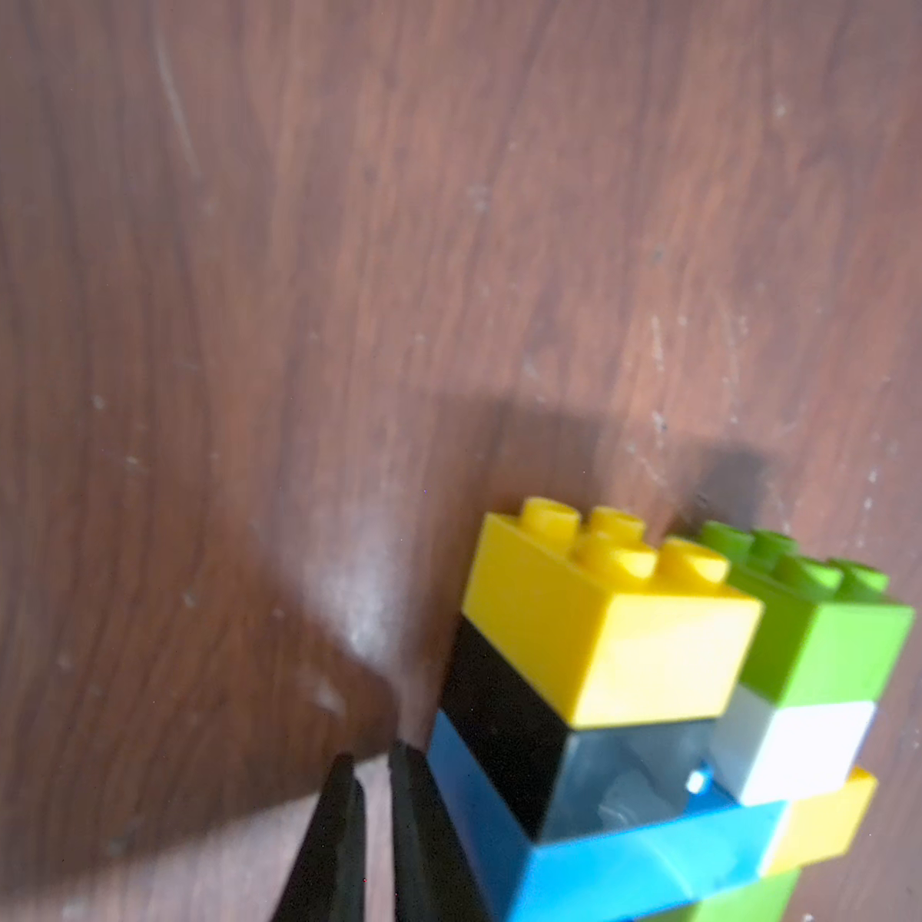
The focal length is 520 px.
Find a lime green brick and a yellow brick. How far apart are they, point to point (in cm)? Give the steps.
Lime green brick: at (832, 628), depth: about 9.1 cm
Yellow brick: at (621, 625), depth: about 7.3 cm
Offset across the image: about 4.6 cm
Depth offset = 9.1 - 7.3 = 1.8 cm
Distance = sqrt(offset across the image^2 + depth offset^2) = sqrt(4.6^2 + 1.8^2) = 4.9 cm
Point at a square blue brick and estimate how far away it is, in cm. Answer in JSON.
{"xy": [611, 875], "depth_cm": 8.5}
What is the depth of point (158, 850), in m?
0.090
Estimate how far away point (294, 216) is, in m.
0.072
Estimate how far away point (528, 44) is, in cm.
7.7
